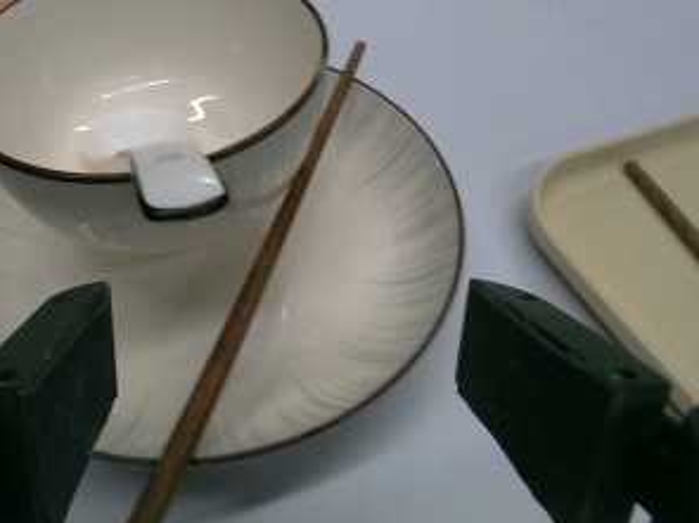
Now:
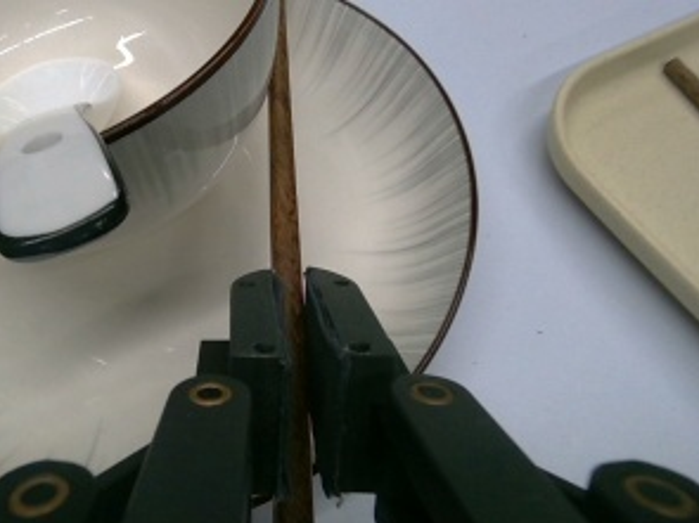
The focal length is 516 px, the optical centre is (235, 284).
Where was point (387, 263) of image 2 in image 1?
[389, 291]
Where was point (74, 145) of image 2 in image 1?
[191, 160]
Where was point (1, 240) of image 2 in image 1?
[147, 209]
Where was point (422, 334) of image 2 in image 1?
[415, 340]
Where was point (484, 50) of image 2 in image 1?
[482, 138]
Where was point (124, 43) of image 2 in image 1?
[198, 102]
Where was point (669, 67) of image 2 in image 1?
[627, 166]
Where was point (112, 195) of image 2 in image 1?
[218, 193]
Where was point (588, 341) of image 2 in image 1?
hidden
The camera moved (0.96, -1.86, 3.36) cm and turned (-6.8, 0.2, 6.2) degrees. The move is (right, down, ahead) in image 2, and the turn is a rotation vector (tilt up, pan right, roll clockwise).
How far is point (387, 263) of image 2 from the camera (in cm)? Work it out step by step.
Match in image 1: (389, 291)
Lens distortion: small
Corrected for the turn = (389, 291) rotated by (6.8, -0.2, -6.2) degrees = (385, 213)
Parallax in y = 213 - 263 = -50 px
Pixels from centre = 213 - 284 = -71 px
Depth = (focal length * move down - pixels from centre * move ahead) / parallax = (516 * (-1.86) - (-71) * 3.36) / (-50) = (-959.76 - (-238.56)) / (-50) = -721.2 / (-50) = 14.4 cm
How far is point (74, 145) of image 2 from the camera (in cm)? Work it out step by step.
Match in image 1: (191, 160)
Lens distortion: small
Corrected for the turn = (191, 160) rotated by (6.8, -0.2, -6.2) degrees = (171, 99)
Parallax in x = 171 - 74 = 97 px
Pixels from centre = 171 - 235 = -64 px
Depth = (focal length * move right - pixels from centre * move ahead) / parallax = (516 * 0.96 - (-64) * 3.36) / 97 = (495.36 - (-215.04)) / 97 = 710.4 / 97 = 7.3 cm
